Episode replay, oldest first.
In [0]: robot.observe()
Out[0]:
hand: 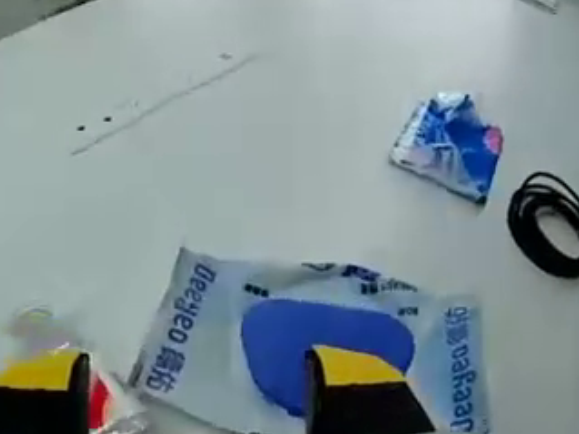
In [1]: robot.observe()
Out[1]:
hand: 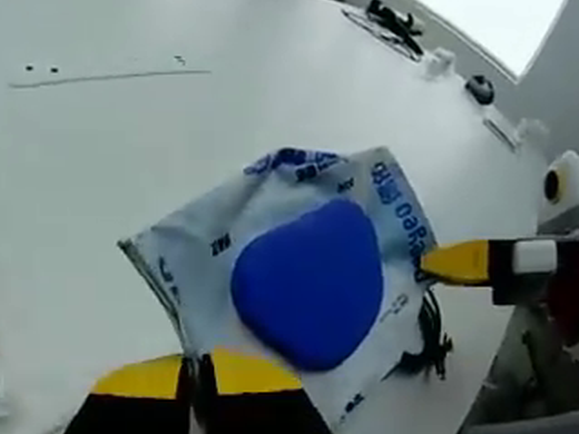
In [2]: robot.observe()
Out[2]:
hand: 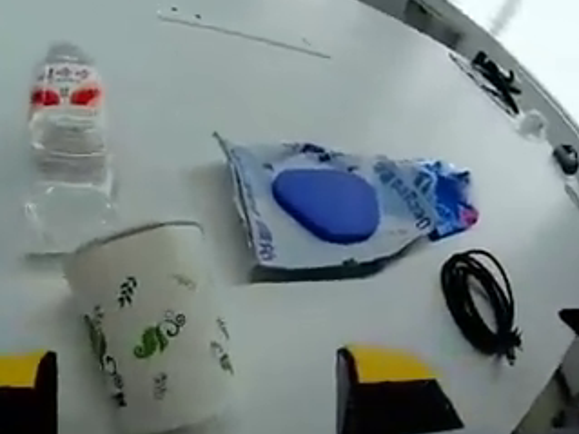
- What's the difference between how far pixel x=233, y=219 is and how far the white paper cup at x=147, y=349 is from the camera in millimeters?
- 139mm.
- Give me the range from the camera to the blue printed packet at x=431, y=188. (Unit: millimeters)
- 383mm.
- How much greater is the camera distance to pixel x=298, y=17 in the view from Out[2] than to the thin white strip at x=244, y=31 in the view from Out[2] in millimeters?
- 178mm.
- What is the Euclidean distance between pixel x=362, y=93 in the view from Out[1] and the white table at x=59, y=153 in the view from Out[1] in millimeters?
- 628mm.
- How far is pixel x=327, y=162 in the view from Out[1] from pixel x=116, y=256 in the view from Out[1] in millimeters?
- 180mm.
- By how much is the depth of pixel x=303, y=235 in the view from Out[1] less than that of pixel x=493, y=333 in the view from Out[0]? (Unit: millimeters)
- 57mm.
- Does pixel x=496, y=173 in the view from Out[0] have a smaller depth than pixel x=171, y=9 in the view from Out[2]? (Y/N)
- Y.
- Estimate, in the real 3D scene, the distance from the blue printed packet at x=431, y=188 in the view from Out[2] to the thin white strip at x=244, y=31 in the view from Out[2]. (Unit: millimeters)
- 337mm.
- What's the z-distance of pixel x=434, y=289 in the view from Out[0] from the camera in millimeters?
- 272mm.
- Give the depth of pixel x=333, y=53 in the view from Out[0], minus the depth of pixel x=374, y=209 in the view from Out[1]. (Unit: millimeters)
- 293mm.
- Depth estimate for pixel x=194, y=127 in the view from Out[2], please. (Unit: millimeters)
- 311mm.
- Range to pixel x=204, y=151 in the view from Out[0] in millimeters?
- 361mm.
